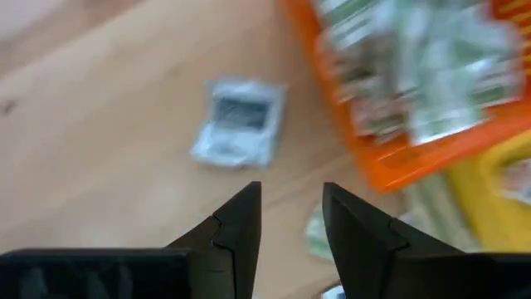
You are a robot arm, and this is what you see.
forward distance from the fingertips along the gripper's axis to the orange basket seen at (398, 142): 44 millimetres
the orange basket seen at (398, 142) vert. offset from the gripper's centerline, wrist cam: Up: 10 millimetres
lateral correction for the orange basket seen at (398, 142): Right: 62 millimetres
